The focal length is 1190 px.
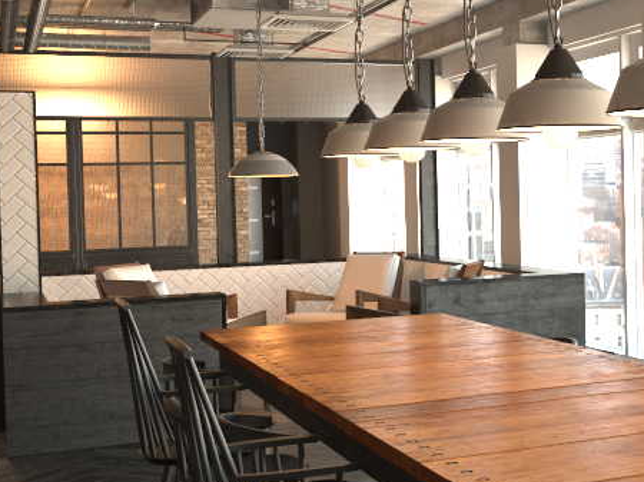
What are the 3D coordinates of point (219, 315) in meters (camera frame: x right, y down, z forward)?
(-0.56, 0.44, 7.41)

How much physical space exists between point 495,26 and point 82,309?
16.6ft

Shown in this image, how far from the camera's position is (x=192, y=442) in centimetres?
316

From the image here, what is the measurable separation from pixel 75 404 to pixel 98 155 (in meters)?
5.51

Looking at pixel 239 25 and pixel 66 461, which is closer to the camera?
pixel 66 461

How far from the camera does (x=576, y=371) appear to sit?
3850 millimetres

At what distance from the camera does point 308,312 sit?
10.1m

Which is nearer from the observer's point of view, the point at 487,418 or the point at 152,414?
the point at 487,418

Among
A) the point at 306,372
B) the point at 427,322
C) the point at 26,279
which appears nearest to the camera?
the point at 306,372

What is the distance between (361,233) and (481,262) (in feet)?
23.3

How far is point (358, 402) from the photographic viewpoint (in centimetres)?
351

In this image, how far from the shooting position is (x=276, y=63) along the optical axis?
38.5 ft

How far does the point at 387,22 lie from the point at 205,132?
499cm

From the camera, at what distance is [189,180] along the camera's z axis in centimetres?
1260

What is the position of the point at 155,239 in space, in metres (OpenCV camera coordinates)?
(-1.56, -0.02, 12.55)

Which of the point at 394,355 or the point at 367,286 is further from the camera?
the point at 367,286

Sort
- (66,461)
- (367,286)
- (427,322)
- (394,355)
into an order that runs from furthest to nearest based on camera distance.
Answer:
1. (367,286)
2. (66,461)
3. (427,322)
4. (394,355)

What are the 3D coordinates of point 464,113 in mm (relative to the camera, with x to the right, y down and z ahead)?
(446, -401, 3755)

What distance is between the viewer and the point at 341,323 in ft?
18.8

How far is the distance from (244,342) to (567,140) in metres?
2.29

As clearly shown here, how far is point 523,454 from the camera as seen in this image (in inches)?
105

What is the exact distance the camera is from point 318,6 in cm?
928

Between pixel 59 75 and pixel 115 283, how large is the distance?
3.83 metres
